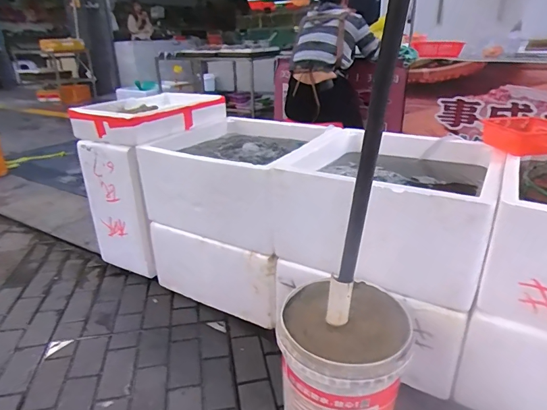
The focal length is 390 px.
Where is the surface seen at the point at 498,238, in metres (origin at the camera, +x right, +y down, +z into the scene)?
(0.504, 0.075, 0.879)

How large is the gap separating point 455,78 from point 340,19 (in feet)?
2.357

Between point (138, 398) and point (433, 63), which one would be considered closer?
point (138, 398)

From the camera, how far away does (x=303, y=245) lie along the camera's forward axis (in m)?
1.186

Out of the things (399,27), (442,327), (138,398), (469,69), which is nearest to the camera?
(399,27)

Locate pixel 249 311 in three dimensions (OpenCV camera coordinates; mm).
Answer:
(-88, 394, 1446)

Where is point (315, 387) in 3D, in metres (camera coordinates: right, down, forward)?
(0.090, 0.398, 0.855)

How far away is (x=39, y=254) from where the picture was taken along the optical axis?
241.1cm

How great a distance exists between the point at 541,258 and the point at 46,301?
6.258ft

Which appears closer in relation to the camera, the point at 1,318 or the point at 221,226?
the point at 221,226

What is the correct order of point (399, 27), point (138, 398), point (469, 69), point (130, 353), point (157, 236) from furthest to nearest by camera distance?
1. point (469, 69)
2. point (157, 236)
3. point (130, 353)
4. point (138, 398)
5. point (399, 27)

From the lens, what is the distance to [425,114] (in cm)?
229.9

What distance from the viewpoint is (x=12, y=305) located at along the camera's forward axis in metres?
1.853

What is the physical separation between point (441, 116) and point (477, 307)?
156.6 cm

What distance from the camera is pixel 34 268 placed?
2.255 meters

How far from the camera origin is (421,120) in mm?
2319

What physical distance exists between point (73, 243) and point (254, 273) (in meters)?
1.598

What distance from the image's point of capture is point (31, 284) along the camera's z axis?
2.000m

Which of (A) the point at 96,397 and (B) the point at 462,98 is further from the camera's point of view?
(B) the point at 462,98

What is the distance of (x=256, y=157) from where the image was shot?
4.739 ft

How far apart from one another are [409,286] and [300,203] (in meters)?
0.365

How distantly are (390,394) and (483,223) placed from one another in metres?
0.436

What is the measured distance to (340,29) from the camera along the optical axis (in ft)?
7.113
